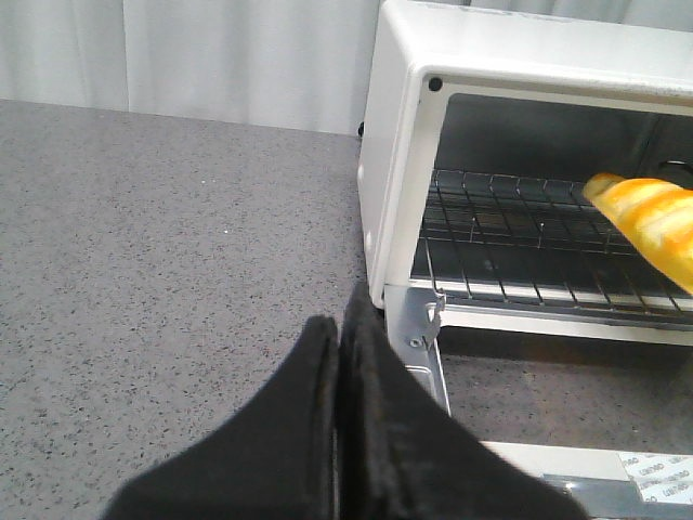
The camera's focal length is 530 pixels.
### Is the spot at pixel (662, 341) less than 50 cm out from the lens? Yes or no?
Yes.

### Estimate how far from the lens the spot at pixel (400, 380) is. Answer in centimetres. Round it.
Looks like 9 cm.

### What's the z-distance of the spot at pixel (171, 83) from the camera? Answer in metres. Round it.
Its depth is about 0.69 m.

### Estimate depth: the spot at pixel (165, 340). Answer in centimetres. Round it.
Roughly 37 cm.

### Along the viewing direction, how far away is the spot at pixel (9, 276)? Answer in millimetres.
It's 411 mm away.

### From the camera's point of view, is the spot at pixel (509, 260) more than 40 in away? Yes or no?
No.

